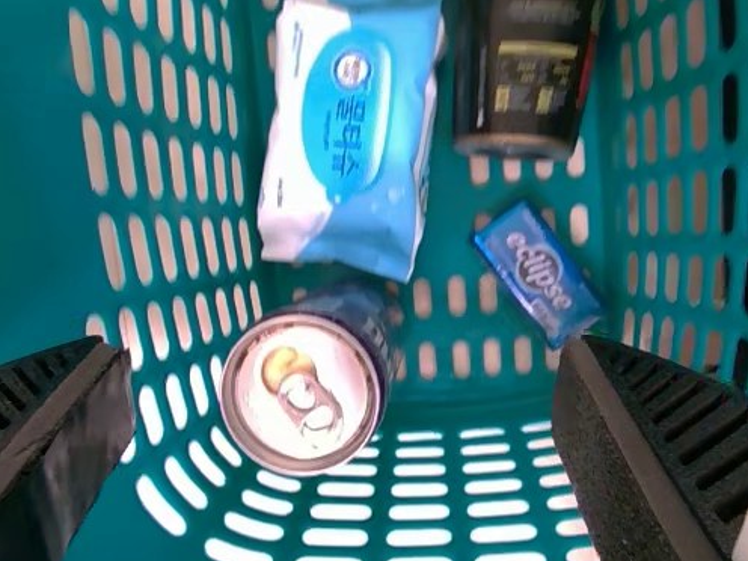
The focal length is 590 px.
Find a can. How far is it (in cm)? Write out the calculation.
Position in the image: (531, 9)
Endpoints: (458, 45), (594, 55)
Apparent size = √((594 - 458)² + (55 - 45)²) = 136 px
Real size ≈ 6.2 cm
Depth = focal length · real size / apparent size = 590 · 6.2 / 136 = 26.9 cm
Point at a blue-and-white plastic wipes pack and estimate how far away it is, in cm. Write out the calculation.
Position in the image: (358, 42)
Endpoints: (275, 113), (431, 129)
Apparent size = √((431 - 275)² + (129 - 113)²) = 157 px
Real size ≈ 7.7 cm
Depth = focal length · real size / apparent size = 590 · 7.7 / 157 = 28.9 cm
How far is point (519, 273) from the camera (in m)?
0.312
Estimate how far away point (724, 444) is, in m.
0.084
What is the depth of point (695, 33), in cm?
23.0
